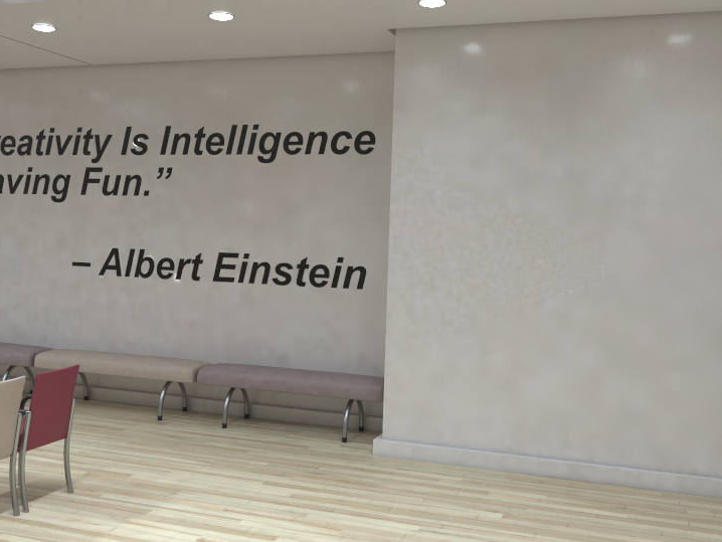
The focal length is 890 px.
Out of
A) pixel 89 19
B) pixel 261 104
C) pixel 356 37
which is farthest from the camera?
pixel 261 104

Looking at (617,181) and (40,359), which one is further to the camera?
(40,359)

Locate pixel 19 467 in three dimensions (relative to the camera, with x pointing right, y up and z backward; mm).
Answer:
(-2165, -1245, -5554)

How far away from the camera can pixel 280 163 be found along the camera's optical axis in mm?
8574

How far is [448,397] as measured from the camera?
727cm

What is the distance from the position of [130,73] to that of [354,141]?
2.56 m

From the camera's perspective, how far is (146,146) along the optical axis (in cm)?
902

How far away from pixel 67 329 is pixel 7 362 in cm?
73

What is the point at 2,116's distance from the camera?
9.55 meters

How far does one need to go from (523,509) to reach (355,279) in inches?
117

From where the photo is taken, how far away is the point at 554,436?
23.0ft

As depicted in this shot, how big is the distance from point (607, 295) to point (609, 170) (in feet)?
3.09

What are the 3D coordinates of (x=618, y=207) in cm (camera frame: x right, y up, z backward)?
(194, 48, -683)

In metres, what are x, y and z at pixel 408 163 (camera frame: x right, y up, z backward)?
(0.39, 0.88, -7.31)

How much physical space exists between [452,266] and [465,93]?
1.39 metres

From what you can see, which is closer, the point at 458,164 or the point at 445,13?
the point at 445,13

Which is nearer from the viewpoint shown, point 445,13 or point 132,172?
point 445,13

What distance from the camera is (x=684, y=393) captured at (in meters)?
6.73

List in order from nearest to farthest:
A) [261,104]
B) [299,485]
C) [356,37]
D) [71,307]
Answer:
[299,485]
[356,37]
[261,104]
[71,307]

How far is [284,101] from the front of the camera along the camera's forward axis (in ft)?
28.0

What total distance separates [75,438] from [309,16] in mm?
4025

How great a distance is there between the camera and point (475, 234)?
716 centimetres

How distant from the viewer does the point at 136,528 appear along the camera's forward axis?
536 cm
